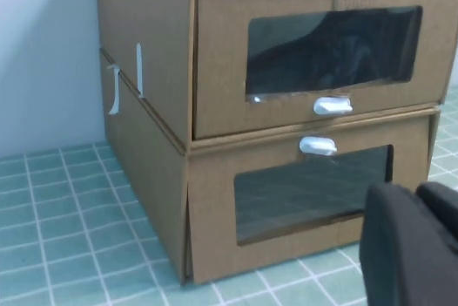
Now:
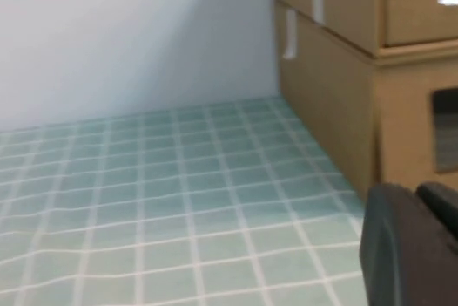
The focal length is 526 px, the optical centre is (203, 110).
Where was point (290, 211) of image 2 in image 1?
[105, 289]
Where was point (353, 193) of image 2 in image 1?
[167, 261]
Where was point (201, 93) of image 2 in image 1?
[22, 141]
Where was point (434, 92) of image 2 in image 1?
[239, 177]
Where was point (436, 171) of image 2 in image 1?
[238, 243]
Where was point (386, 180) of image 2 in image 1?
[196, 258]
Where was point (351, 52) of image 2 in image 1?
[166, 135]
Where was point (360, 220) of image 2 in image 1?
[169, 295]
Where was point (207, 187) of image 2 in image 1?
[20, 263]
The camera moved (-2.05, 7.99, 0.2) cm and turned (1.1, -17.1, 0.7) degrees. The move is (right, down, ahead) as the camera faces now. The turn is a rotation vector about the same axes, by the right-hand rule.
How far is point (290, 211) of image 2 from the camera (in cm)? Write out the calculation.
Same point in image 1: (105, 289)
Lens distortion: small
With the camera's turn undone = (105, 289) rotated by (-1.1, 17.1, -0.7) degrees = (265, 299)
Parallax in y = 299 - 211 = 88 px
Pixels from centre = 299 - 110 = 189 px
Depth = (focal length * move down - pixels from centre * move ahead) / parallax = (526 * 7.99 - 189 * 0.2) / 88 = (4202.74 - 37.8) / 88 = 4164.94 / 88 = 47.3 cm
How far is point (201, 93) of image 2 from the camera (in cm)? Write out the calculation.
Same point in image 1: (22, 141)
Lens distortion: small
With the camera's turn undone = (22, 141) rotated by (-1.1, 17.1, -0.7) degrees = (186, 150)
Parallax in y = 150 - 93 = 57 px
Pixels from centre = 150 - 110 = 40 px
Depth = (focal length * move down - pixels from centre * move ahead) / parallax = (526 * 7.99 - 40 * 0.2) / 57 = (4202.74 - 8) / 57 = 4194.74 / 57 = 73.6 cm
